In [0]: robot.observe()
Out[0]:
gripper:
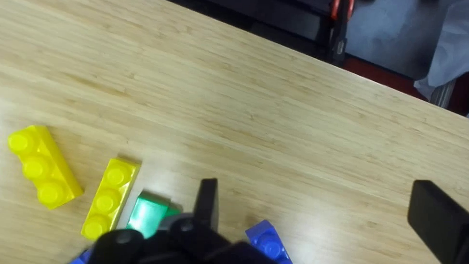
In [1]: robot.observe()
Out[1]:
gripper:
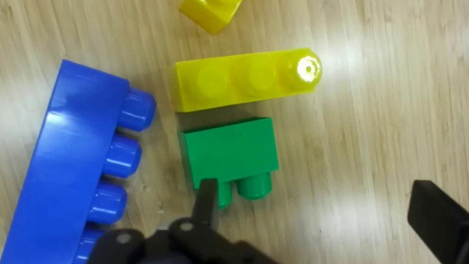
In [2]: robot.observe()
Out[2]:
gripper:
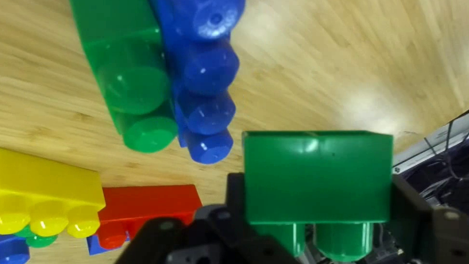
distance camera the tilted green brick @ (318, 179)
about 5.6 in
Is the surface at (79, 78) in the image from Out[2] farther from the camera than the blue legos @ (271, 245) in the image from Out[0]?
no
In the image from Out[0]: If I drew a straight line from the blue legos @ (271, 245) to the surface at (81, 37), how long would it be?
about 13.1 in
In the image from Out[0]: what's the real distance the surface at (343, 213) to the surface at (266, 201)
about 4.6 in
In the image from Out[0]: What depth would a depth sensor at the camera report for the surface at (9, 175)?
about 16.9 in
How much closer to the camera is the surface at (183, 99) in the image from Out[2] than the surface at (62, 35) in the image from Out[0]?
10.8 in
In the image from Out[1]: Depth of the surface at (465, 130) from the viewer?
about 13.3 in
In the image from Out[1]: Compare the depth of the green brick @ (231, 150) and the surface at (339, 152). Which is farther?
the surface at (339, 152)
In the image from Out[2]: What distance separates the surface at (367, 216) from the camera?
about 5.6 in
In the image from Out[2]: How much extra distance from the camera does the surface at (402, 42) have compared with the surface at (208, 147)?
about 7.2 in
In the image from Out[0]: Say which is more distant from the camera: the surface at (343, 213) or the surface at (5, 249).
the surface at (343, 213)
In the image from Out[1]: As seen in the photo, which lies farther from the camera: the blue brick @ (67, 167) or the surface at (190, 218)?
the blue brick @ (67, 167)
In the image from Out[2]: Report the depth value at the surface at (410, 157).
about 29.0 in
